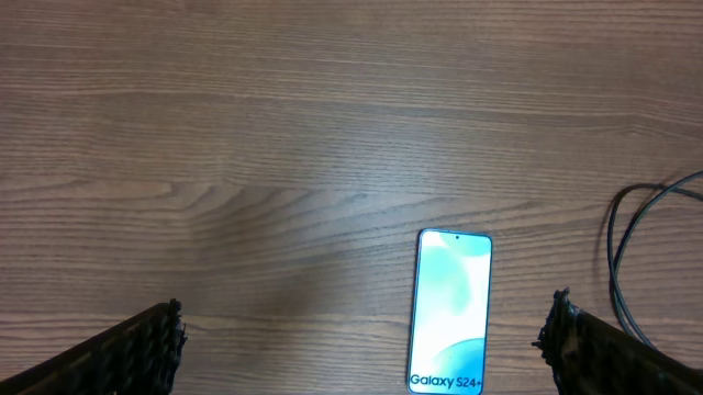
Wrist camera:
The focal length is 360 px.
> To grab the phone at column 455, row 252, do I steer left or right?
Right.
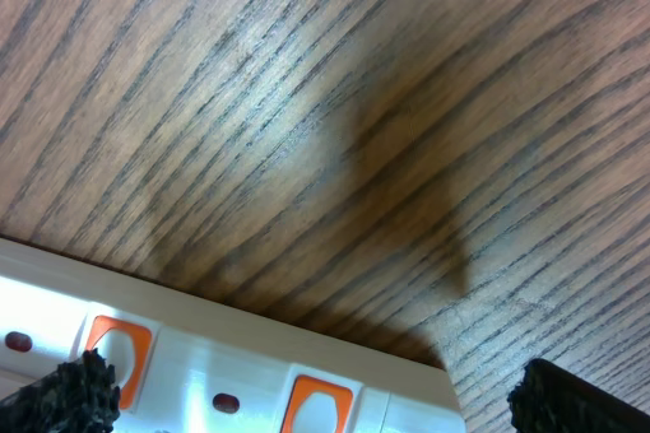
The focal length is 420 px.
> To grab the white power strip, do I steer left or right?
Left.
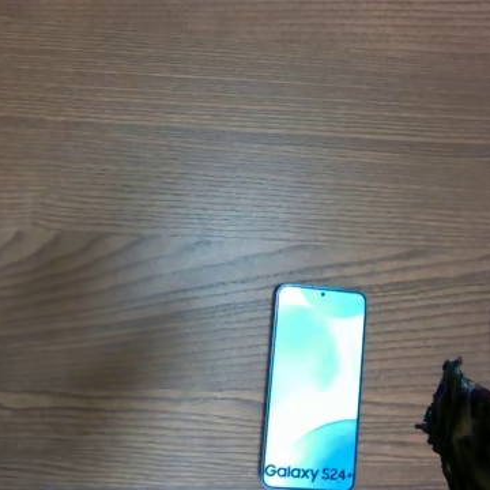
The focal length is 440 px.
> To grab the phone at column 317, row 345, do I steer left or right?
Right.
